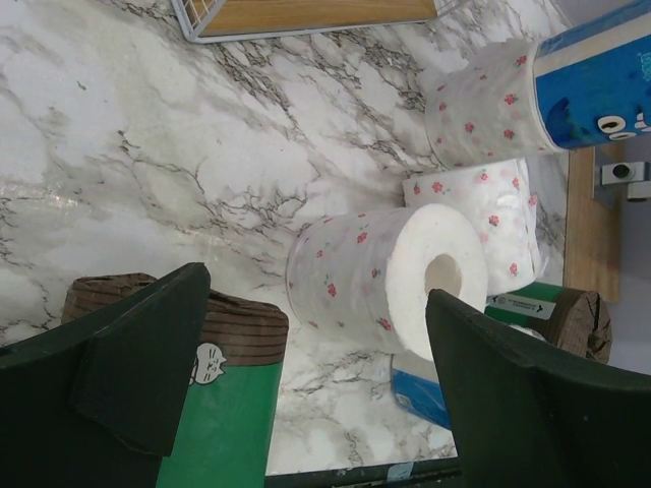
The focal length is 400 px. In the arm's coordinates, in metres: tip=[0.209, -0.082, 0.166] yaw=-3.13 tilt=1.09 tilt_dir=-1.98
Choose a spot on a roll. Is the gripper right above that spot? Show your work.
Roll: pixel (364, 269)
Where the gripper would land: (241, 293)
Offset right in the image ≈ 0.087 m
Offset up in the image ≈ 0.011 m
Image right, in the arm's axes = (cos(yaw), sin(yaw)) = (cos(-3.13), sin(-3.13)) = (-1.000, -0.012)
Image up, in the arm's axes = (-sin(yaw), cos(yaw)) = (0.012, -1.000)
Move = offset right * image right + offset up * image up = 0.087 * (-1.000, -0.012) + 0.011 * (0.012, -1.000) = (-0.087, -0.012) m
Target = tip + move = (0.209, -0.082) + (-0.087, -0.012) = (0.122, -0.094) m
Length of the move = sqrt((-0.087)^2 + (-0.012)^2) = 0.088 m
Lined up (within 0.02 m)? 0.088 >= 0.02, so no
